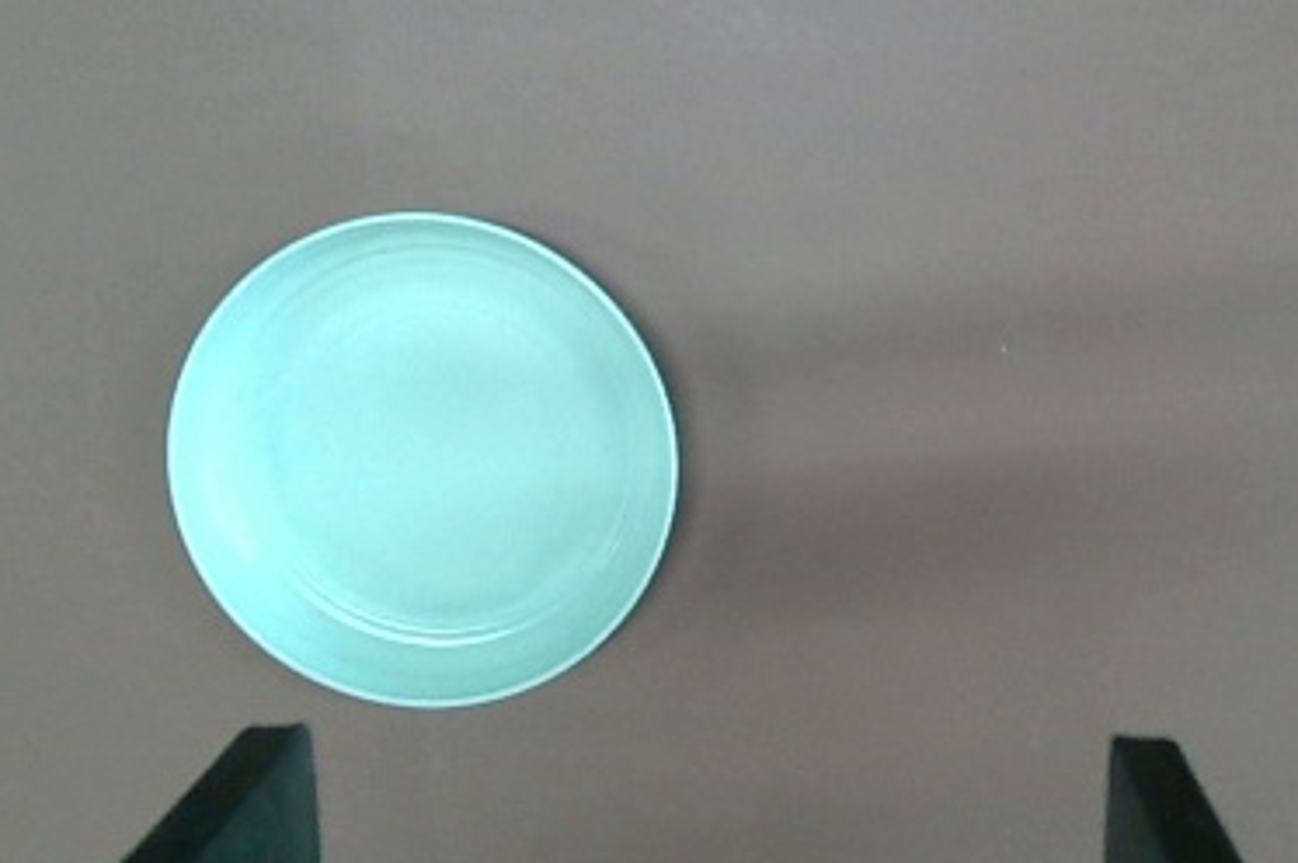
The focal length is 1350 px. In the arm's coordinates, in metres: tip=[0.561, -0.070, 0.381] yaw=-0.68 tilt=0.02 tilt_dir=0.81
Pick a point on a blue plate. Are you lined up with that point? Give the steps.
Blue plate: pixel (422, 422)
Spot straight below the gripper: (775, 329)
Gap right in the image: about -0.142 m
Gap up in the image: about -0.035 m
Image right, in the arm's axes = (cos(yaw), sin(yaw)) = (cos(-0.68), sin(-0.68)) = (0.778, -0.629)
Image up, in the arm's axes = (-sin(yaw), cos(yaw)) = (0.629, 0.778)
Move = gap right * image right + gap up * image up = -0.142 * (0.778, -0.629) + (-0.035) * (0.629, 0.778) = (-0.132, 0.062) m
Target = tip + move = (0.561, -0.070) + (-0.132, 0.062) = (0.429, -0.008) m
Length of the move = sqrt((-0.132)^2 + 0.062^2) = 0.146 m
Lined up (within 0.02 m)? 0.146 >= 0.02, so no
